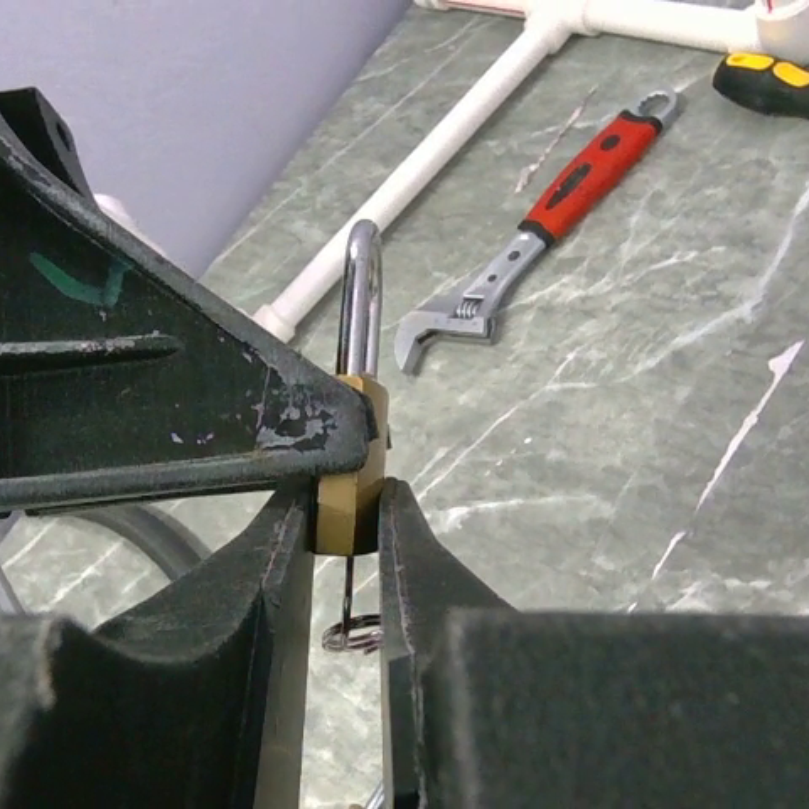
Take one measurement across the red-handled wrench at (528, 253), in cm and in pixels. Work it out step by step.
Real size ≈ 24.9 cm
Endpoints: (405, 371), (680, 110)
Apparent size = √((680 - 405)² + (371 - 110)²) = 379 px
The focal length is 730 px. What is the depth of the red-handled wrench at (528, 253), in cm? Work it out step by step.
Distance from the camera = focal length · real size / apparent size = 730 · 24.9 / 379 = 48.0 cm
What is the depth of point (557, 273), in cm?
46.9
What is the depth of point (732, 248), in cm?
41.0
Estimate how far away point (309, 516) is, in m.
0.124
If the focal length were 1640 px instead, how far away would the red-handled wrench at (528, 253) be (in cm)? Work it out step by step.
Distance from the camera = focal length · real size / apparent size = 1640 · 24.9 / 379 = 107.7 cm
